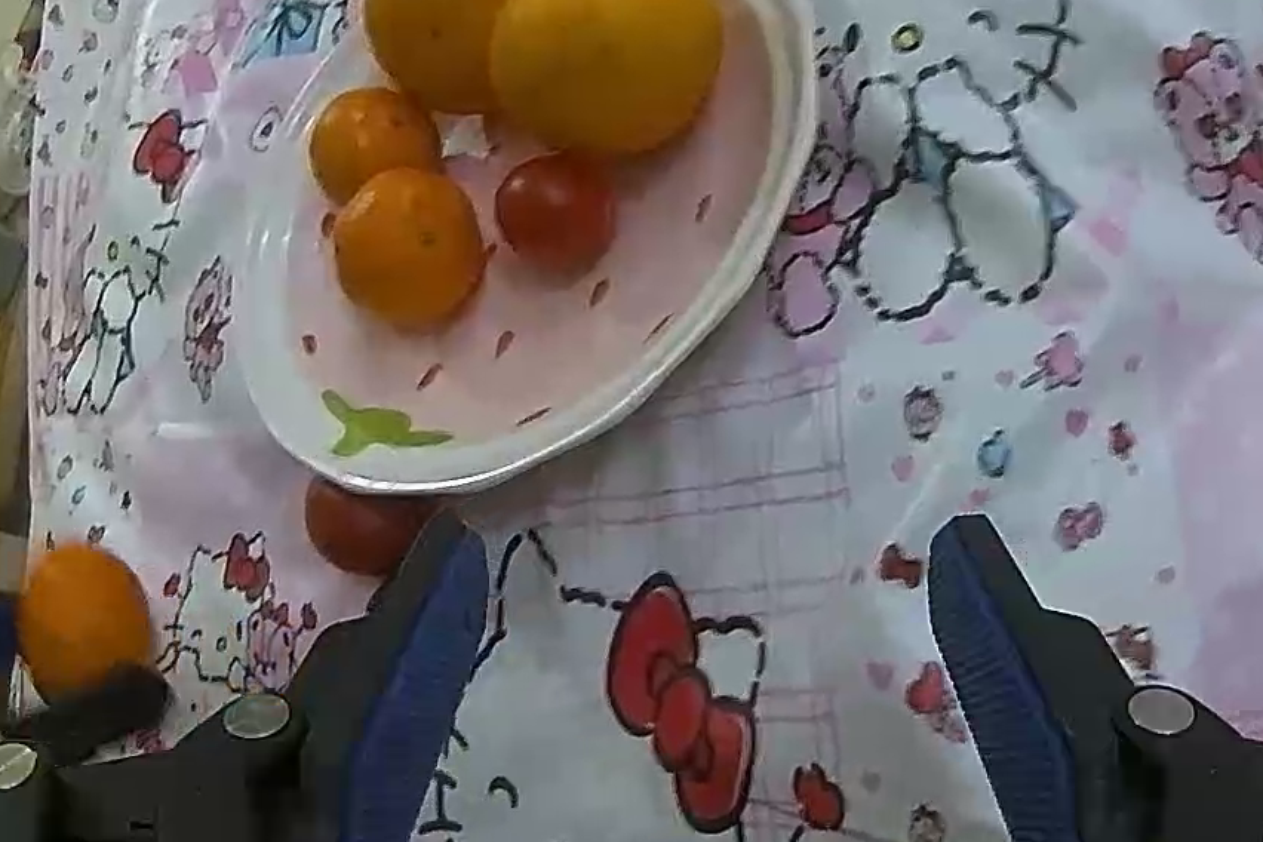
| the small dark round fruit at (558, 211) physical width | 3 cm |
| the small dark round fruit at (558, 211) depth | 23 cm |
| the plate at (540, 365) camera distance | 24 cm |
